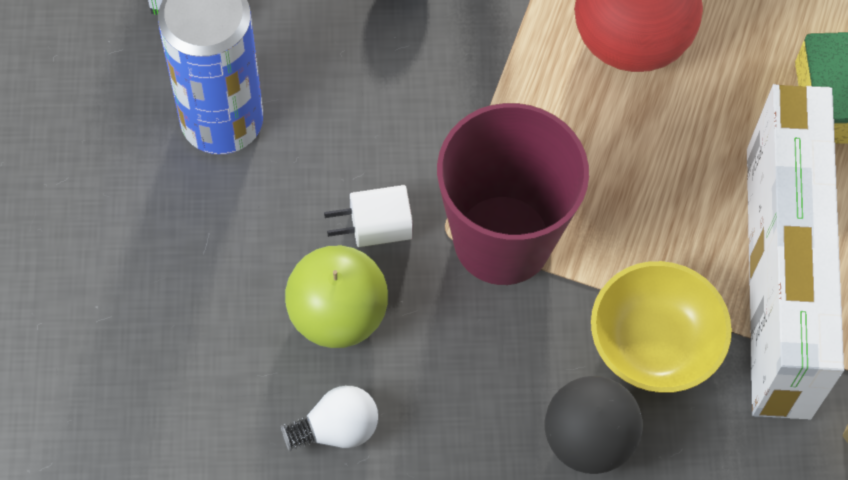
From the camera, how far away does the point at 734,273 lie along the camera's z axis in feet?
3.744

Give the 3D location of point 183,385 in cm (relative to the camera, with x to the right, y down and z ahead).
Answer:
(-14.4, 8.7, 110.6)

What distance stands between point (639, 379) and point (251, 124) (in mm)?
287

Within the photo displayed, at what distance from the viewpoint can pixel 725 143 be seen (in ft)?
3.864

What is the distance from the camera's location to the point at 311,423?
1.071 m

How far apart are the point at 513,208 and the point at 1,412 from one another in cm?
33.6

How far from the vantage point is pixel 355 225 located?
1.127 meters

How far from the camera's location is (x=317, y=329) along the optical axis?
3.539 feet

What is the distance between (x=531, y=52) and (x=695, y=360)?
23.5cm

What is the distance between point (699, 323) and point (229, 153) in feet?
1.024

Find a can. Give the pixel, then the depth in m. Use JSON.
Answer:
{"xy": [213, 72], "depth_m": 1.068}

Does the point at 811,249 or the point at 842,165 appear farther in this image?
the point at 842,165

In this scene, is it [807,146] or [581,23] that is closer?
[807,146]

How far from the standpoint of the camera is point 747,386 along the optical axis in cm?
111.3

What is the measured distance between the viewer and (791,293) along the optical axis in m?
1.041

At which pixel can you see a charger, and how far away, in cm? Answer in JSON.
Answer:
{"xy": [377, 216], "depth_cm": 112.5}

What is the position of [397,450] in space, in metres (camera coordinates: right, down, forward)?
(-0.016, 0.125, 1.092)

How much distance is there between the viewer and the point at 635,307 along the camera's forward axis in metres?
1.125
